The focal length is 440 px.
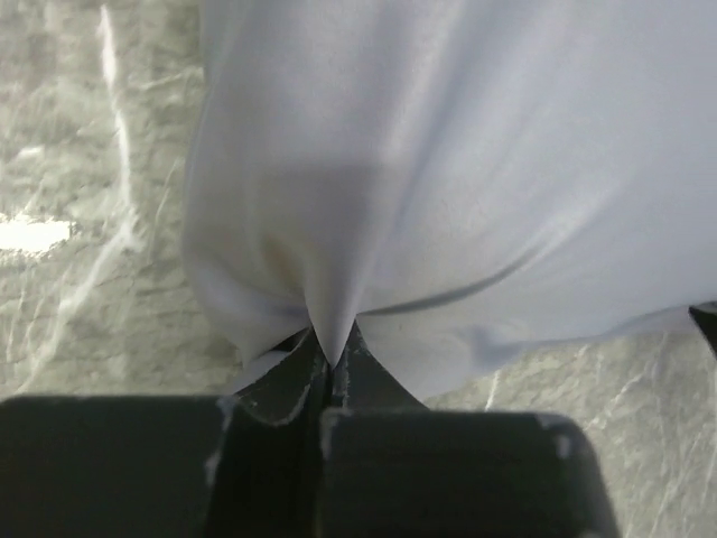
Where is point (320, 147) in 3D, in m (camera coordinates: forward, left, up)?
(0.176, 0.014, 0.050)

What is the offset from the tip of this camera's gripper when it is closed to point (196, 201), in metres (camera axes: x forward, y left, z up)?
(0.038, 0.063, 0.048)

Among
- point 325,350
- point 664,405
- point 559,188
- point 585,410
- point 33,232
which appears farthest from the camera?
point 664,405

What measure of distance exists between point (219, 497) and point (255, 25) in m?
0.173

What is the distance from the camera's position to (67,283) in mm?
179

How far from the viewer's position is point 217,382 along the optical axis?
211 mm

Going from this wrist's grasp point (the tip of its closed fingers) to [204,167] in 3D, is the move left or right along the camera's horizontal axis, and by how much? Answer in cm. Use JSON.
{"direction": "left", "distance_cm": 5.8}

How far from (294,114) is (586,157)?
0.509 feet

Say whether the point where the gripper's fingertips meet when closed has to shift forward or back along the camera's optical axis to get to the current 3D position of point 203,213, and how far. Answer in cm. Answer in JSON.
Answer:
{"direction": "forward", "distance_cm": 3.8}

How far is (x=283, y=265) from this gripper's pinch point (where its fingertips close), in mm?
38

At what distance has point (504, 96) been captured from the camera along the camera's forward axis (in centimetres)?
20.4

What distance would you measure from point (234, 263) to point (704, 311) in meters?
0.334

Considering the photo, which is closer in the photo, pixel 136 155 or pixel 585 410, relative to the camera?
pixel 136 155

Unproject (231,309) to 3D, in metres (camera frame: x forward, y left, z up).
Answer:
(0.185, 0.053, -0.016)

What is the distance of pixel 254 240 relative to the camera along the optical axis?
177 millimetres

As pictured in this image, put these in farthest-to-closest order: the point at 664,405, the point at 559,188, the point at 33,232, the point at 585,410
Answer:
the point at 664,405
the point at 585,410
the point at 559,188
the point at 33,232

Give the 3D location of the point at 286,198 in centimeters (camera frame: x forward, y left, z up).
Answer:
(17.6, 2.8, 2.9)

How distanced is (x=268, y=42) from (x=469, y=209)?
0.115 m

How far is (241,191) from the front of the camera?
17.8cm

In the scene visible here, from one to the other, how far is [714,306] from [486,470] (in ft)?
1.242

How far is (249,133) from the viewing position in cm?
17.3

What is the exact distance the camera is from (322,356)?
10.5cm

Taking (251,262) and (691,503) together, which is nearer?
(251,262)

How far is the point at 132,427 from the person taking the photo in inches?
1.29

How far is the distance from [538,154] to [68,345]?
0.763ft

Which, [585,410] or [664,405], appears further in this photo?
[664,405]

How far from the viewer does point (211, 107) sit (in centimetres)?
17.8
